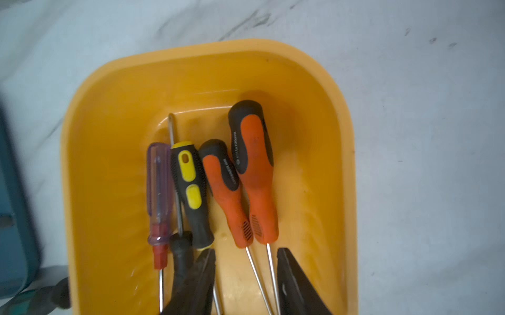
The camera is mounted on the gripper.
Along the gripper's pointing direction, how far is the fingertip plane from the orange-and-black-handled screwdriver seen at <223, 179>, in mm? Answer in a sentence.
Projected onto the approach axis, the distance from the fingertips to the orange-and-black-handled screwdriver seen at <223, 179> comes to 48 mm.
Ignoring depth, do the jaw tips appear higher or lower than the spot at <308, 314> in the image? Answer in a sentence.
The jaw tips are higher in the image.
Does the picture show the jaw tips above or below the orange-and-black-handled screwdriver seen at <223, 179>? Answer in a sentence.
The jaw tips appear below the orange-and-black-handled screwdriver seen at <223, 179> in the picture.
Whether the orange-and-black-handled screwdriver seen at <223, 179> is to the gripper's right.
No.
